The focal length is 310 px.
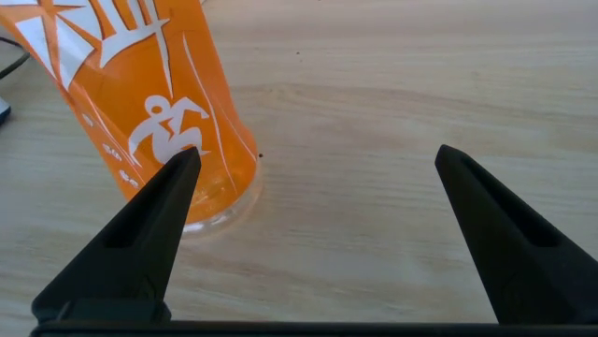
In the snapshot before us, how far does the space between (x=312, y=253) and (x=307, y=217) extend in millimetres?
21

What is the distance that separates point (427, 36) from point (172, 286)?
0.931 ft

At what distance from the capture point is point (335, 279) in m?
0.141

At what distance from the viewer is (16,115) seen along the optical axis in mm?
270

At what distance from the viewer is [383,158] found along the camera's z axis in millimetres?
186

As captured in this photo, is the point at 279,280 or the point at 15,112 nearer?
the point at 279,280

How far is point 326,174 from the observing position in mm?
184

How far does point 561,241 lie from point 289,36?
11.27 inches

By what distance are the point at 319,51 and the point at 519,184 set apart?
0.633 ft

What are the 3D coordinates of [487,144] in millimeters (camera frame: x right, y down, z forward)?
(117, -15, 184)

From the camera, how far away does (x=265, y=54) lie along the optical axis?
11.29 inches

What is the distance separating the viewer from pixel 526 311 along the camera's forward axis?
0.072m

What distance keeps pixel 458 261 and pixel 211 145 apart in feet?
0.403

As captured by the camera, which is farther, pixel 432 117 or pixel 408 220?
pixel 432 117

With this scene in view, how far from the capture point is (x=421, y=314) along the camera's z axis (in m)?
0.128

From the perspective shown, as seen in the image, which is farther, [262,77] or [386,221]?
[262,77]

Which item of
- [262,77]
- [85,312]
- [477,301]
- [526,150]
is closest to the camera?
[85,312]

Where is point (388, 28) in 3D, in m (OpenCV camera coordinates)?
(0.089, -0.136, 0.293)

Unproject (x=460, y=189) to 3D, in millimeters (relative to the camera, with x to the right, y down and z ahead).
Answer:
(55, 7, 101)

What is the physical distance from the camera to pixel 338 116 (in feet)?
0.712

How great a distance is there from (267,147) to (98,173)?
0.385ft

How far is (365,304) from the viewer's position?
13.3 centimetres

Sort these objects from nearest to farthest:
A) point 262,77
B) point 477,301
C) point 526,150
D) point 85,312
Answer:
point 85,312 < point 477,301 < point 526,150 < point 262,77
